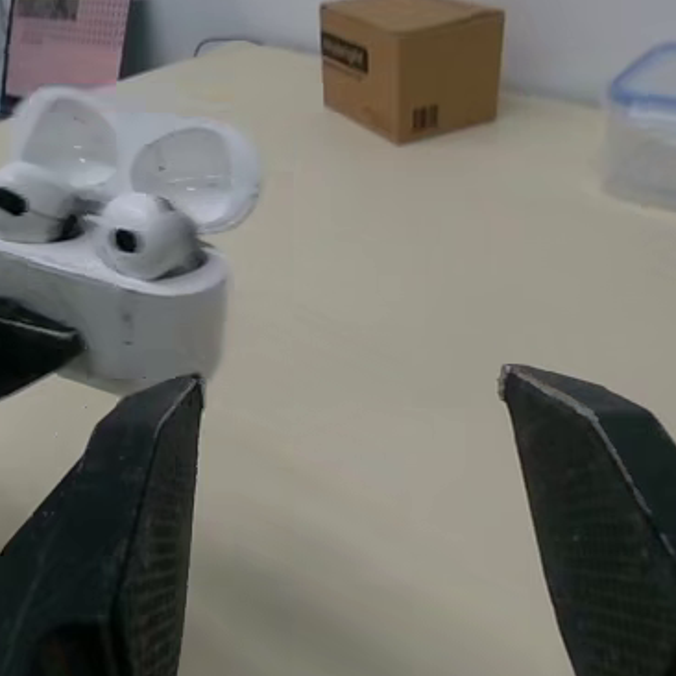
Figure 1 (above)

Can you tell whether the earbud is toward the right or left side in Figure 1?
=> left
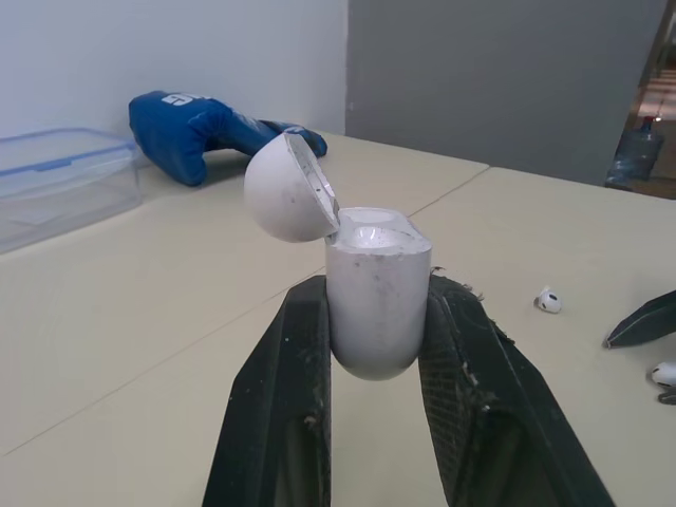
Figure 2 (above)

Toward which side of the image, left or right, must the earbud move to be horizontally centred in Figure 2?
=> left
